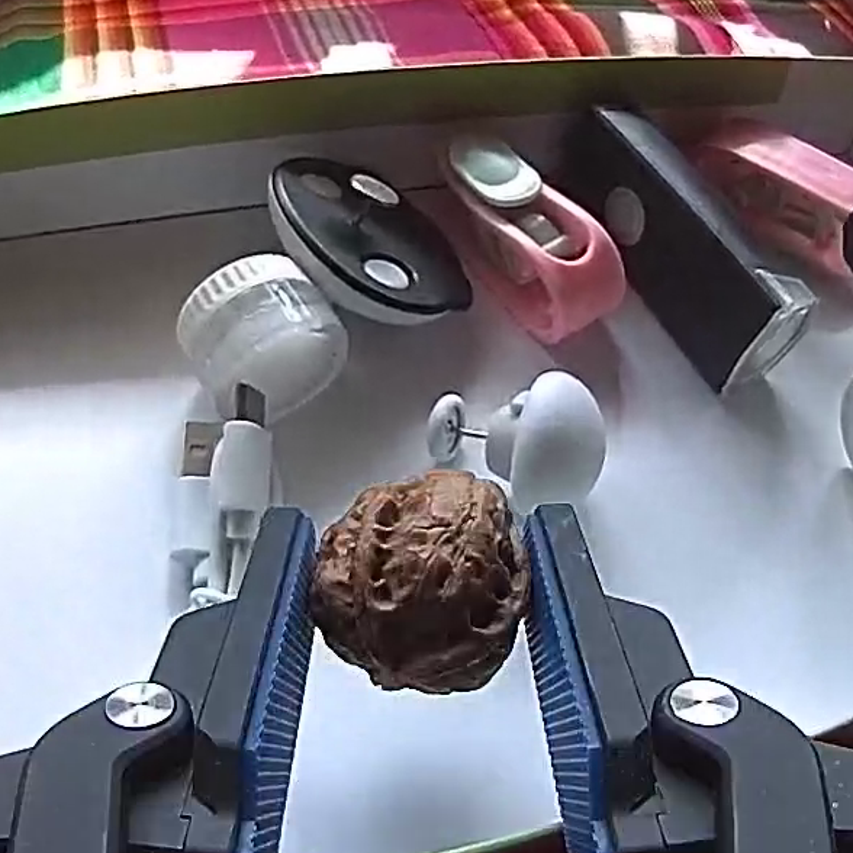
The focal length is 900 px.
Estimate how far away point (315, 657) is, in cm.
13.8
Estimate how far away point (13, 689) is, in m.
0.13
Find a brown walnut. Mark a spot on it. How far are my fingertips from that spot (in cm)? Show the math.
Where the fingertips would meet: pixel (413, 537), depth ≈ 13.1 cm
Brown walnut: pixel (418, 592), depth ≈ 10.2 cm
Ahead = object depth - fingertip depth = 10.2 - 13.1 = -2.9 cm
Right of the fingertips ≈ 0.1 cm
Down from the fingertips ≈ -0.1 cm
Distance = sqrt(ahead^2 + right^2 + down^2) = sqrt((-2.9)^2 + 0.1^2 + (-0.1)^2) = 2.9 cm
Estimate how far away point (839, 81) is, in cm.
21.6
